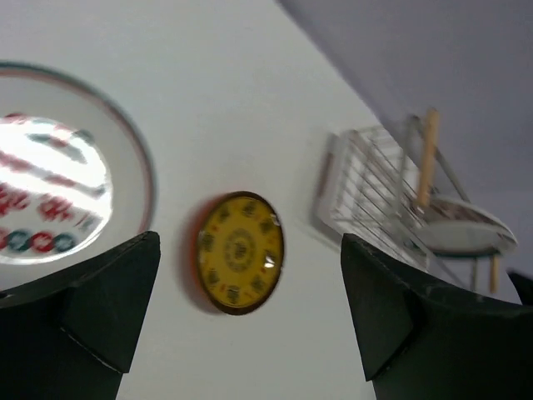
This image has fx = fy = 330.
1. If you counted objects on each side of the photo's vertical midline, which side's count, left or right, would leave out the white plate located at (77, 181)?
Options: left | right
right
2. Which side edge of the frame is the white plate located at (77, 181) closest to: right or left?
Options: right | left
left
